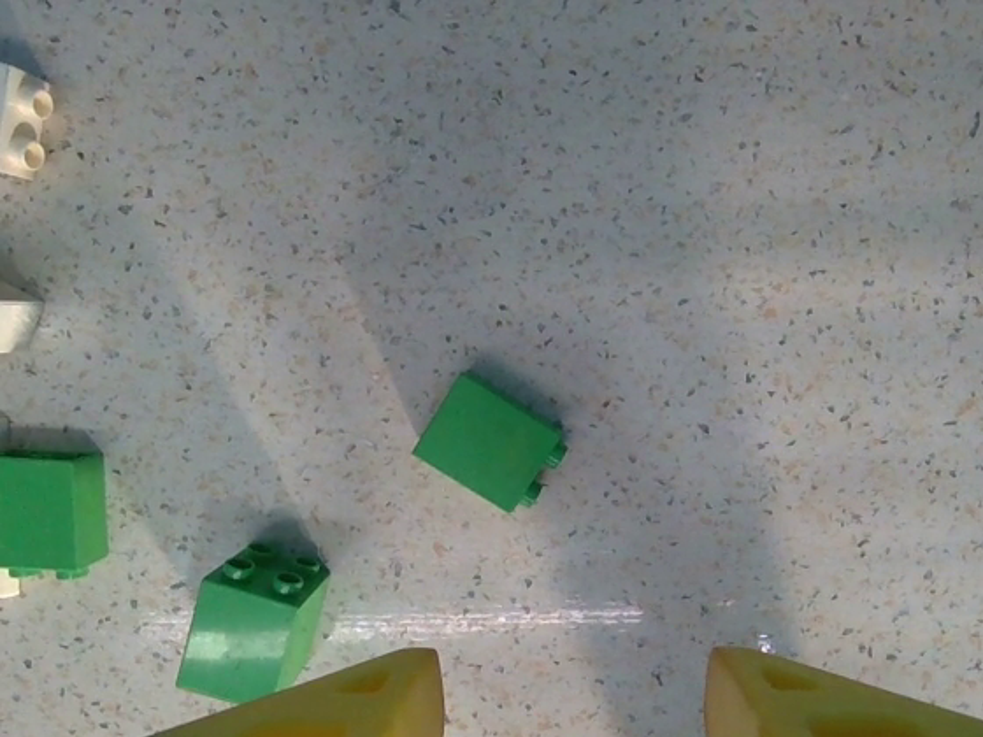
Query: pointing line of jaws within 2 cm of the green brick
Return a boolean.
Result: False
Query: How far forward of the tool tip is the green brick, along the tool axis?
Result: Around 12.9 cm.
